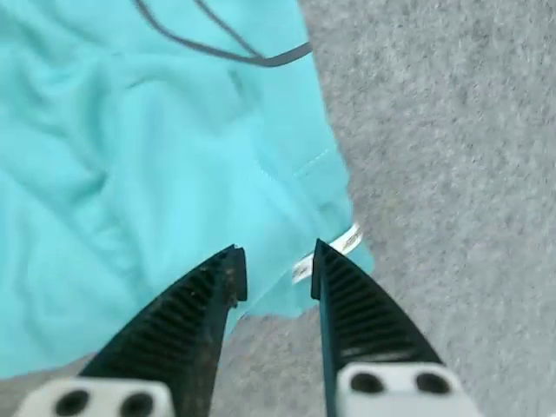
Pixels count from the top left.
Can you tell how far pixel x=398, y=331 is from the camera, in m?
Roughly 0.093 metres from the viewpoint.
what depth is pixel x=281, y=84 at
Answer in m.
Somewhere near 0.185 metres.
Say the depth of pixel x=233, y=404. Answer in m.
Estimated at 0.261 metres.
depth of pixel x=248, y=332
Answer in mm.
243 millimetres or so.
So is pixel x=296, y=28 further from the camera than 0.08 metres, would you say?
yes
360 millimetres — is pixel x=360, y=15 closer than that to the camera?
yes
